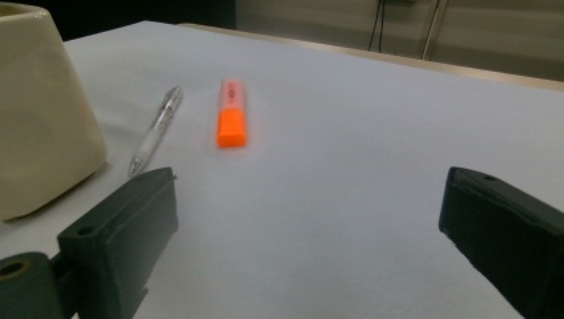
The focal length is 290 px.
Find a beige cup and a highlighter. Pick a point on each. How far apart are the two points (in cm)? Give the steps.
Beige cup: at (52, 140), depth ~ 17.0 cm
Highlighter: at (232, 125), depth ~ 24.1 cm
Offset in the image plane ~ 9.6 cm
Depth offset = 24.1 - 17.0 = 7.1 cm
Distance = sqrt(offset in the image plane**2 + depth offset**2) = sqrt(9.6**2 + 7.1**2) = 11.9 cm
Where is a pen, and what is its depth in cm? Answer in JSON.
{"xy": [173, 96], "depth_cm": 29.8}
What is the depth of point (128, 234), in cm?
6.2
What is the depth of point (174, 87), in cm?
31.5
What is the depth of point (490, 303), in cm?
13.7
